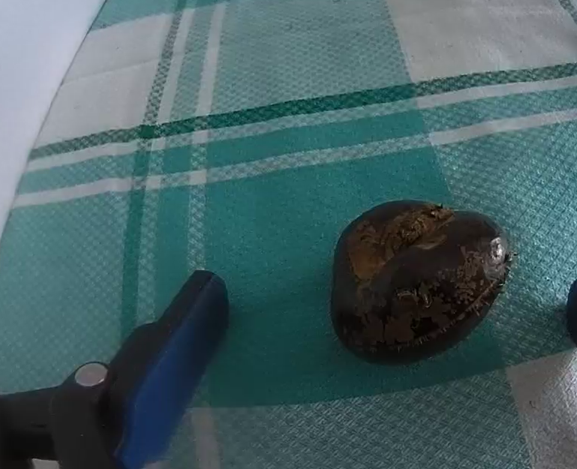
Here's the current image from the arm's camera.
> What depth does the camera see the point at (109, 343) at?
5.1 inches
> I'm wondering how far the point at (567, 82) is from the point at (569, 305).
3.5 inches
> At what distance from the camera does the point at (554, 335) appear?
4.1 inches
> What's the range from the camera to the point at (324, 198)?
5.4 inches
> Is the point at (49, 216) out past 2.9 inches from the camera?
yep
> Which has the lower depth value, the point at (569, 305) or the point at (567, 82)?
the point at (569, 305)
